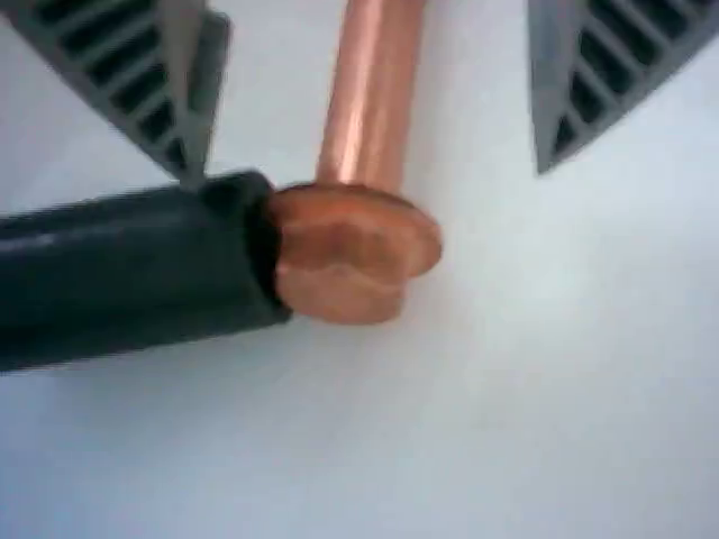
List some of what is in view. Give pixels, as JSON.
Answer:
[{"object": "bolt", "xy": [354, 253]}, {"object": "sleeve", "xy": [125, 275]}]

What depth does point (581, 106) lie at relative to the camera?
85 mm

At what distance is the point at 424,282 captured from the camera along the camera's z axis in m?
0.151

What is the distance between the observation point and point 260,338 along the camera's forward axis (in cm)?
15.9

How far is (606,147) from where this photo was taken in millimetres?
137

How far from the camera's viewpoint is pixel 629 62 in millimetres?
77

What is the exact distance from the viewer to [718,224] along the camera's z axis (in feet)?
0.468

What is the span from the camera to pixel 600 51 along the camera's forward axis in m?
0.078
